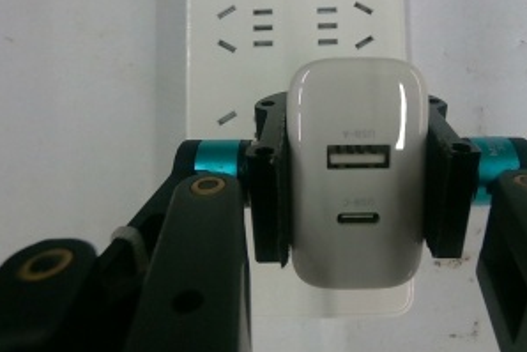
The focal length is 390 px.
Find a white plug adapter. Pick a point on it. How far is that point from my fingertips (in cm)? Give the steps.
Where the fingertips would meet: pixel (346, 166), depth ≈ 11.2 cm
White plug adapter: pixel (356, 96), depth ≈ 9.3 cm
Forward = object depth − fingertip depth = 9.3 − 11.2 = -1.9 cm
Right of the fingertips ≈ 0.1 cm
Down from the fingertips ≈ -1.8 cm
Distance = √(forward² + right² + down²) = √((-1.9)² + 0.1² + (-1.8)²) = 2.6 cm
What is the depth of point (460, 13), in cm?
18.0
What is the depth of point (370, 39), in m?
0.15
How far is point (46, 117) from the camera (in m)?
0.18
